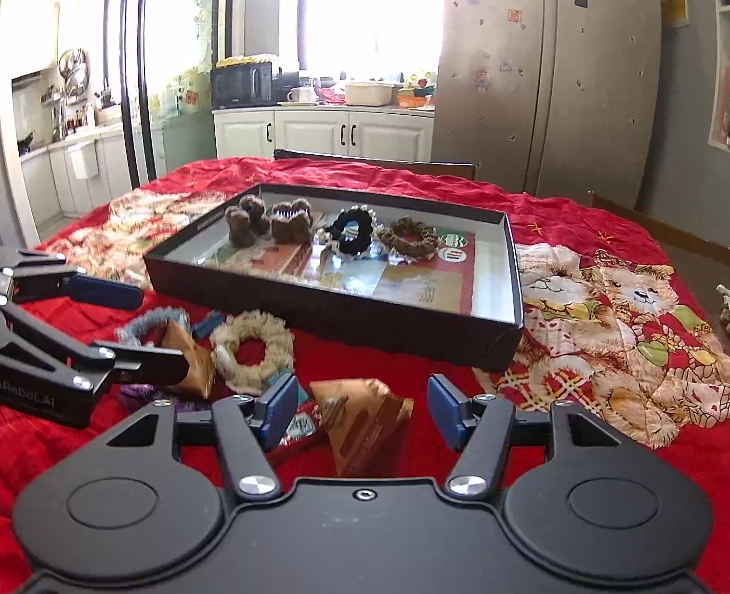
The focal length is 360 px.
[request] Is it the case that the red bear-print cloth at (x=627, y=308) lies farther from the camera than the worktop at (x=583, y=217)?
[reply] no
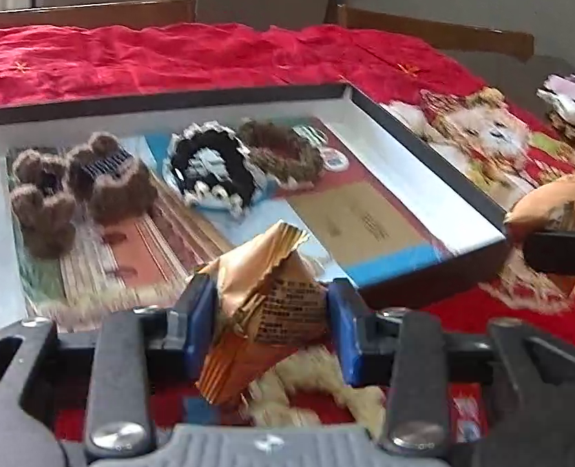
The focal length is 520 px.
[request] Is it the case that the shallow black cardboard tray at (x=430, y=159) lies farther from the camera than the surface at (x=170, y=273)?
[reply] yes
